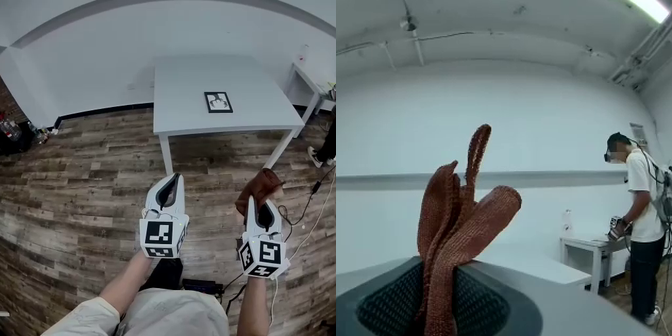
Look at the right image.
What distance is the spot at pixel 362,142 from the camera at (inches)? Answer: Maybe 50.6 in.
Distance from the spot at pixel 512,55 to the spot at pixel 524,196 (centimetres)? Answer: Approximately 181.1 cm.
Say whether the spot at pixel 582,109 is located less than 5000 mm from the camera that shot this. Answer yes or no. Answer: Yes
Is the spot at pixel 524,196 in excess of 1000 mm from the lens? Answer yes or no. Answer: Yes
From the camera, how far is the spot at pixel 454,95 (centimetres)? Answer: It's roughly 172.8 cm from the lens.
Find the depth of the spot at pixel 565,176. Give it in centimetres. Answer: Looks like 197.6 cm.
